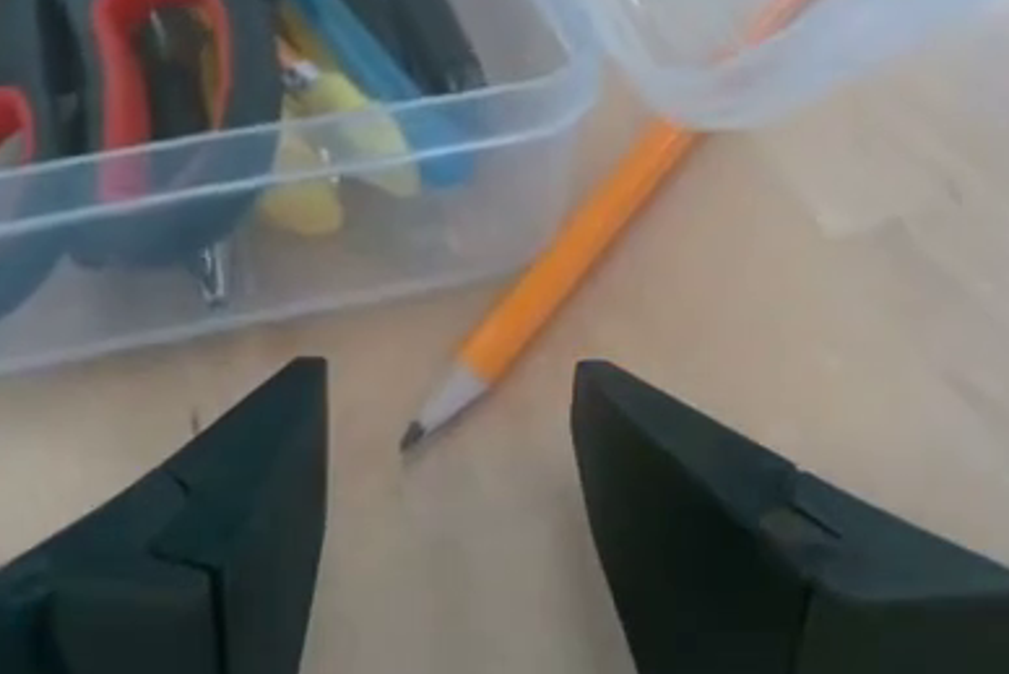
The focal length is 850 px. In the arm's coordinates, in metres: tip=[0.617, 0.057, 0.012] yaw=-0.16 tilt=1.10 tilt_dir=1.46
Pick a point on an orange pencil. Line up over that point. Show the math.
Orange pencil: at (607, 212)
Going straight down, the gripper lands at: (465, 460)
Gap right in the picture ≈ 0.026 m
Gap up in the picture ≈ 0.042 m
Picture right, in the arm's axes = (cos(yaw), sin(yaw)) = (cos(-0.16), sin(-0.16)) = (0.987, -0.159)
Picture up, in the arm's axes = (-sin(yaw), cos(yaw)) = (0.159, 0.987)
Move = gap right × picture right + gap up × picture up = 0.026 × (0.987, -0.159) + 0.042 × (0.159, 0.987) = (0.032, 0.037) m
New position = tip + move = (0.617, 0.057) + (0.032, 0.037) = (0.649, 0.094) m
Length of the move = √(0.032² + 0.037²) = 0.049 m
Already lined up (within 0.02 m)? 0.049 ≥ 0.02, so no
